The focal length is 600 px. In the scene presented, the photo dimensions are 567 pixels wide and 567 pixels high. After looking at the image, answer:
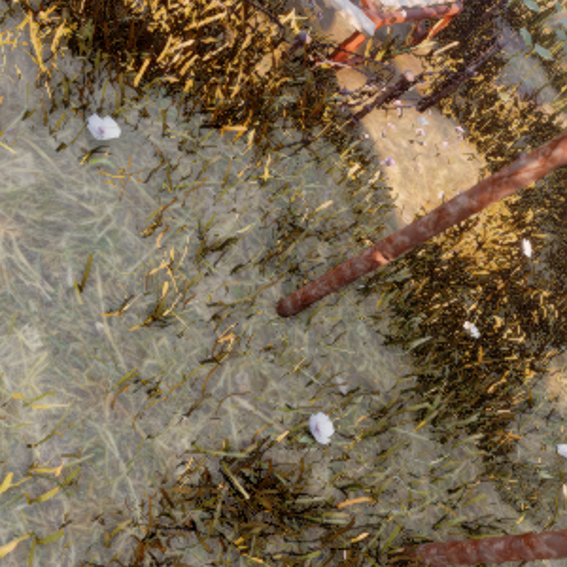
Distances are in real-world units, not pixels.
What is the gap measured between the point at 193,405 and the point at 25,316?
1.24 meters

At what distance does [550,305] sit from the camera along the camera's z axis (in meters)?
9.78

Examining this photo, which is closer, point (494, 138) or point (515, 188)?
point (515, 188)

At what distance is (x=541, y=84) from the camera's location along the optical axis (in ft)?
49.6

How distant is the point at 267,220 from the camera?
5666 mm

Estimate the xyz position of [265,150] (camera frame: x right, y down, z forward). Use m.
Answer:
(-0.20, -1.26, 5.79)

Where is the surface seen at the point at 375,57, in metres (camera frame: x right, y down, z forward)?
(1.44, -3.75, 10.48)

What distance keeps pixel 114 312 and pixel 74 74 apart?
2302mm

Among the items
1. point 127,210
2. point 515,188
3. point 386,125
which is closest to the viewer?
point 515,188

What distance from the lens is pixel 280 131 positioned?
6480mm

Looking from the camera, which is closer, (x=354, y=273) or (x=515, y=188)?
(x=515, y=188)

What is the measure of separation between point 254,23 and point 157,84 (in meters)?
2.69

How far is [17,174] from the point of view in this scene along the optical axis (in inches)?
167

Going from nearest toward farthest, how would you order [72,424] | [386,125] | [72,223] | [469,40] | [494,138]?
[72,424], [72,223], [386,125], [494,138], [469,40]

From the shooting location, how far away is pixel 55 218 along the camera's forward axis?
4.23 metres

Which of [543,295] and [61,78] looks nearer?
[61,78]

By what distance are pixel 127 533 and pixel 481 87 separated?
40.3ft

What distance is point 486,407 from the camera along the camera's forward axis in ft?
23.5

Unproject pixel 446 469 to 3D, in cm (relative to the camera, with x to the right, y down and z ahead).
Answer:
(143, 168, 565)

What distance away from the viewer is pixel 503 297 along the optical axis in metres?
9.43

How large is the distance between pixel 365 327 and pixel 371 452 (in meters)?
1.27

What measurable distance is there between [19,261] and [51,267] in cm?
22

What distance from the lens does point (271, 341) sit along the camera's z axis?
4909mm
